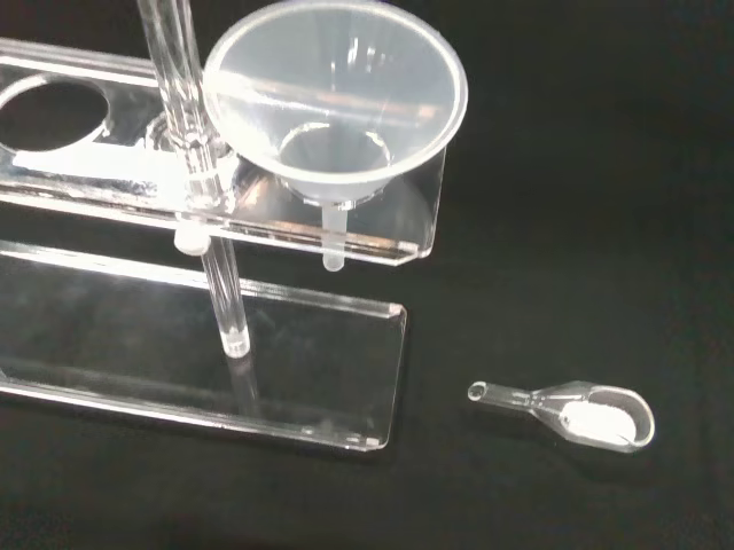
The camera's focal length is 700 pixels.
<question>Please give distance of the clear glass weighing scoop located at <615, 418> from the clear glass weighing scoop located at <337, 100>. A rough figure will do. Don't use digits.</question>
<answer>twenty-five centimetres</answer>
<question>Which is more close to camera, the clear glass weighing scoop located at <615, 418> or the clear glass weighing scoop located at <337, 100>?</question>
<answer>the clear glass weighing scoop located at <337, 100></answer>
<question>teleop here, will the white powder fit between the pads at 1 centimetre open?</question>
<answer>no</answer>
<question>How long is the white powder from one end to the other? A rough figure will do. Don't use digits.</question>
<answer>four centimetres</answer>
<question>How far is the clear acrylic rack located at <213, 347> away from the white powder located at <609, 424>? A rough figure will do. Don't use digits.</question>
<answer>twenty-four centimetres</answer>
